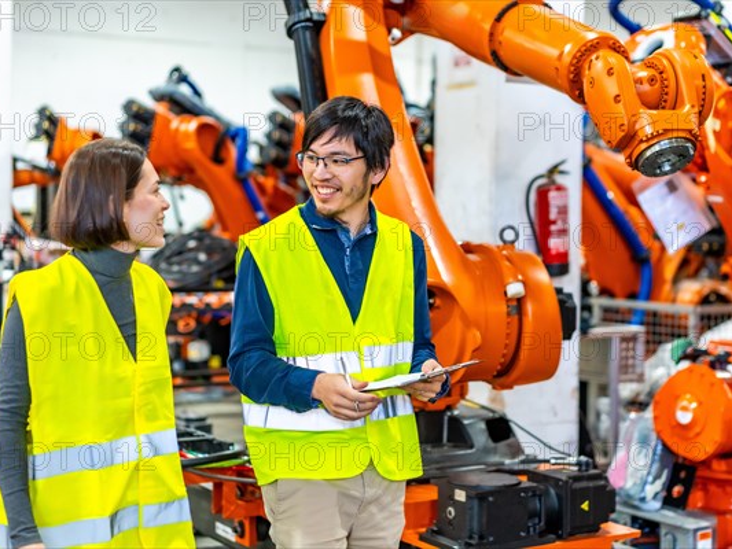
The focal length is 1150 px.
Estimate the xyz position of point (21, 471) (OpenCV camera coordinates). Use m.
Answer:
(-0.65, 0.37, 2.16)

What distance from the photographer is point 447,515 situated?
3681mm

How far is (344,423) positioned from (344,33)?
1783mm

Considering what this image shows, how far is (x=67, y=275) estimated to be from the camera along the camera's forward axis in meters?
2.28

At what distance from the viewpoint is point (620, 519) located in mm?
4775

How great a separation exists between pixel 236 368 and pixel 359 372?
28 cm

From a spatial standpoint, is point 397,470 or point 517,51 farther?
point 517,51

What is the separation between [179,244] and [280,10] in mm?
4395

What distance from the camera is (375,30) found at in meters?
3.99

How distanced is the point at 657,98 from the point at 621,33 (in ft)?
21.4

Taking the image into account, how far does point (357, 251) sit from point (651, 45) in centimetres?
230

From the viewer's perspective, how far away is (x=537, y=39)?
3477 mm

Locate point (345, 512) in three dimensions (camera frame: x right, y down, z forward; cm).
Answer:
(-5, 54, 262)

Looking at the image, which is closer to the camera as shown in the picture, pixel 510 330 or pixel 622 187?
pixel 510 330

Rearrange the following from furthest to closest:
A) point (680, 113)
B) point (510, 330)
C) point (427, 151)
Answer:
1. point (427, 151)
2. point (510, 330)
3. point (680, 113)

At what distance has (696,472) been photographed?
15.5 ft

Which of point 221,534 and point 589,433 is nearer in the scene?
point 221,534

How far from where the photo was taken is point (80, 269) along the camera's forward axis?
230 cm

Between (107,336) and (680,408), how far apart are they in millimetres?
2933

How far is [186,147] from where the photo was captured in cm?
833

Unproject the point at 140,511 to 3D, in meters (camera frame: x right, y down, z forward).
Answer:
(-0.46, 0.49, 2.36)

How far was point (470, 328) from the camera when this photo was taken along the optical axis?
3.65 m

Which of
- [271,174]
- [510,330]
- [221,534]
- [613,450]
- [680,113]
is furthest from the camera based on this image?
[271,174]
